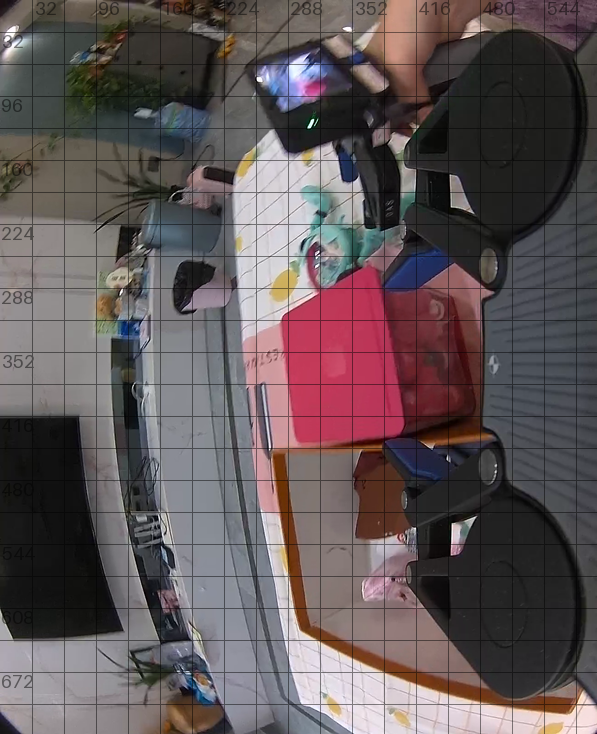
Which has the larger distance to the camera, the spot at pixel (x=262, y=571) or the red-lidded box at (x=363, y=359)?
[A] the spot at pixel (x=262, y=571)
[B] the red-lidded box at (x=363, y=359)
[A]

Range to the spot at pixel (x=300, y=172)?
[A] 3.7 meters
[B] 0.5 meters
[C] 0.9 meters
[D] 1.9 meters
[B]

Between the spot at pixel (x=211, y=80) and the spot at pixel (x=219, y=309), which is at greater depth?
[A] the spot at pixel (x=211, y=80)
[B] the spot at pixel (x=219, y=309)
[A]

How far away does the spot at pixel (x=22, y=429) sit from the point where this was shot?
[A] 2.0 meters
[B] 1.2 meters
[B]

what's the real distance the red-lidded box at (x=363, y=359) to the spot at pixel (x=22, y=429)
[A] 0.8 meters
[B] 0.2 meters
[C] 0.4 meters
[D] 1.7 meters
[D]

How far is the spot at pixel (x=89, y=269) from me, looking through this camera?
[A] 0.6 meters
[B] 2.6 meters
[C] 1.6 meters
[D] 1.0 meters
[C]

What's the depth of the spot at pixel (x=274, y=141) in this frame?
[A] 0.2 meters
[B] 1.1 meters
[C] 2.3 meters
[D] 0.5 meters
[D]

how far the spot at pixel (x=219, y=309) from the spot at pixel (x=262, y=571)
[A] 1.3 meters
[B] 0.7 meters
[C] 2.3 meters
[A]

